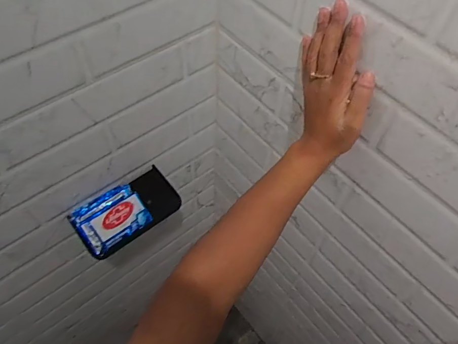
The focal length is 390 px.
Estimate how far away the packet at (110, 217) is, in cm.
67.2
